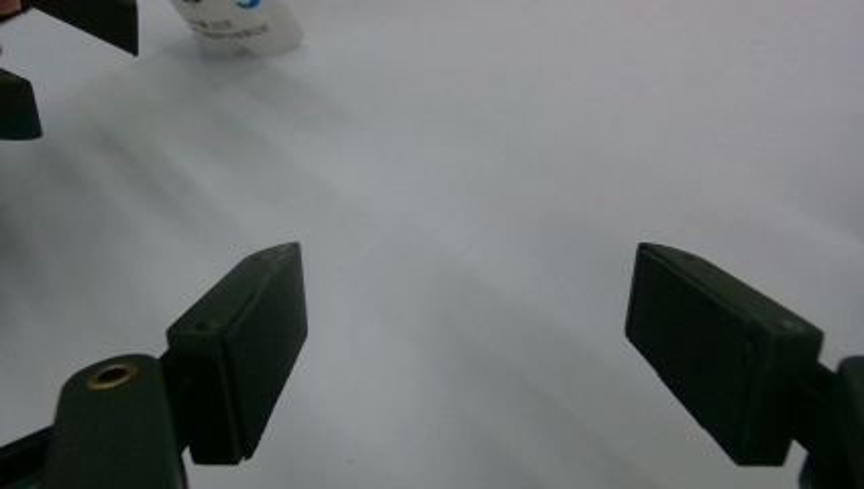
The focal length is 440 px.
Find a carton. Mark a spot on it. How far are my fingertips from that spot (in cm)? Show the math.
Where the fingertips would meet: pixel (466, 270), depth ≈ 11.2 cm
Carton: pixel (239, 27), depth ≈ 27.6 cm
Ahead = object depth - fingertip depth = 27.6 - 11.2 = 16.4 cm
Right of the fingertips ≈ -12.9 cm
Down from the fingertips ≈ -14.2 cm
Total distance = sqrt(ahead^2 + right^2 + down^2) = sqrt(16.4^2 + (-12.9)^2 + (-14.2)^2) = 25.2 cm
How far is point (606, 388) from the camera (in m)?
0.156
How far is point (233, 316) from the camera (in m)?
0.067
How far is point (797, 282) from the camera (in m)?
0.167
